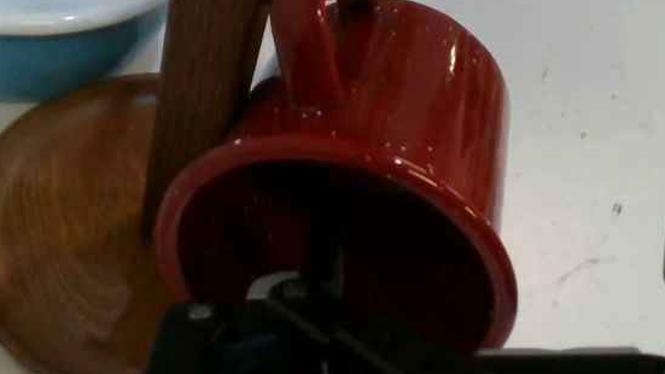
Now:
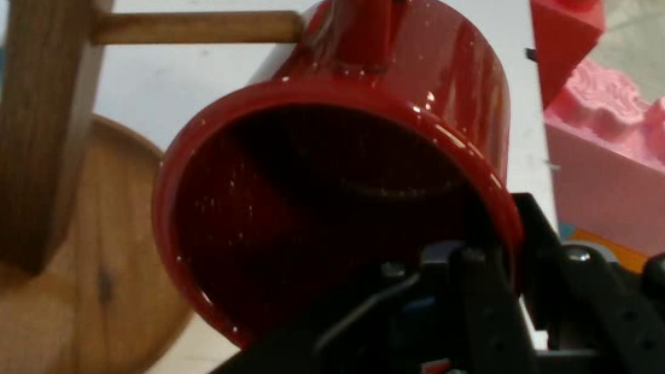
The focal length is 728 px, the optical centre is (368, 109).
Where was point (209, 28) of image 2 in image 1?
out of view
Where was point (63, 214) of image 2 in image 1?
hidden
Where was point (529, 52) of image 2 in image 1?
out of view
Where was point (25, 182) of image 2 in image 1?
[186, 157]
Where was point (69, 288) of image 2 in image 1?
hidden
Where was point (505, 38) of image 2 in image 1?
out of view
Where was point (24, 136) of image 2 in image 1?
[187, 108]
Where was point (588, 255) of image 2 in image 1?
on the gripper
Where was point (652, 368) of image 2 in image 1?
on the gripper
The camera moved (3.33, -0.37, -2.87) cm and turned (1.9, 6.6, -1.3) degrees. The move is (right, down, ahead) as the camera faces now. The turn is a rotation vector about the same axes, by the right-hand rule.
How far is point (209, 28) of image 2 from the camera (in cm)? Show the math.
Match in image 1: out of view, so can't triangulate
Estimated depth ≈ 20.6 cm
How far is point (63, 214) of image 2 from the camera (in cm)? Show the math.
Match in image 1: hidden, so can't triangulate
Estimated depth ≈ 28.5 cm
